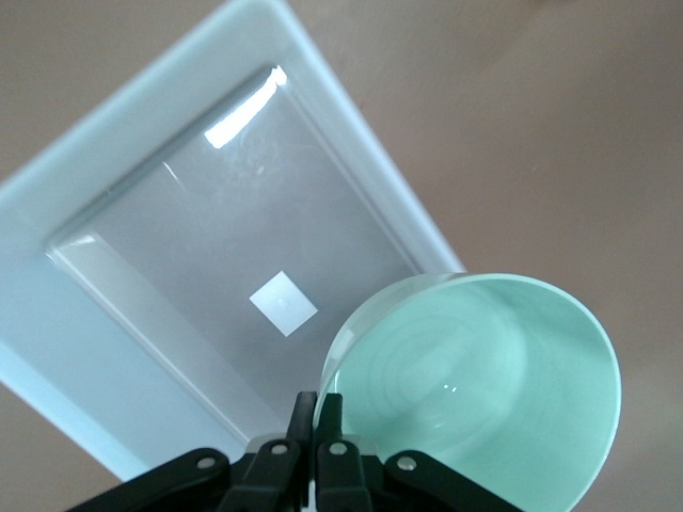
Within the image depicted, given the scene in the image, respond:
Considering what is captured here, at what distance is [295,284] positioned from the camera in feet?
1.101

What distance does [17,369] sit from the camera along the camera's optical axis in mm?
236

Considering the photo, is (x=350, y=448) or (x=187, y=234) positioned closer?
(x=350, y=448)

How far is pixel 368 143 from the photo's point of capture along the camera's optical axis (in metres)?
0.316

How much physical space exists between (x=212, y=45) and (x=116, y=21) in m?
0.125

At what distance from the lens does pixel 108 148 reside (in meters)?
0.240

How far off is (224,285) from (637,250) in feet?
1.181

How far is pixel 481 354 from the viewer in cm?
19.2

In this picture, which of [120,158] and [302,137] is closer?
[120,158]

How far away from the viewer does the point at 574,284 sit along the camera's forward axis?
0.367m

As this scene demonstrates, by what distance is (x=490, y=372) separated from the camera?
0.193 metres

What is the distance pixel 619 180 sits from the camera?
34.7 centimetres

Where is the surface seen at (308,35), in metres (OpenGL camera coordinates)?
(-0.026, 0.161, -0.295)

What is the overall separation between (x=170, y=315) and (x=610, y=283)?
0.384 metres

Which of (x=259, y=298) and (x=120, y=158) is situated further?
(x=259, y=298)

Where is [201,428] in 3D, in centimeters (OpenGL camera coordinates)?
(-11.8, -13.7, -33.7)

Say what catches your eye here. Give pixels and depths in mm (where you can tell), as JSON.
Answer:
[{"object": "pale green bowl", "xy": [479, 373], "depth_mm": 194}, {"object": "small white label", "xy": [282, 304], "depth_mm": 339}, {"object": "clear bin", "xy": [107, 353]}]

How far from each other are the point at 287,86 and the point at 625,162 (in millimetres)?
284
